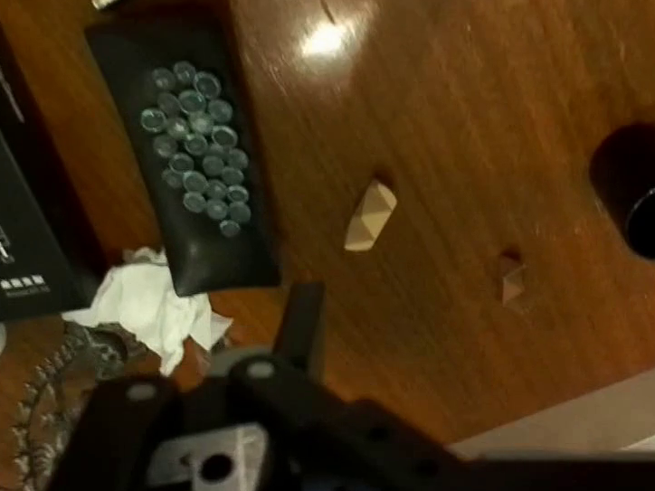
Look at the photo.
**Question:** Depth to the surface at (272, 160), please. I need it in cm. Tell me briefly.
**Answer:** Roughly 57.8 cm from the viewpoint.

**Question:** how about the cup at (640, 178), is it farther than 30 cm from the camera
**Answer:** Yes

**Question:** distance camera the surface at (325, 346)
I need it in cm. Tell me briefly.
**Answer:** Estimated at 70.1 cm.

**Question:** Give me the depth of the surface at (425, 332). I need it in cm. Tell me briefly.
**Answer:** 69.1 cm or so.

**Question:** Is the surface at (636, 58) set back farther from the camera than the surface at (616, 343)?
**Answer:** No

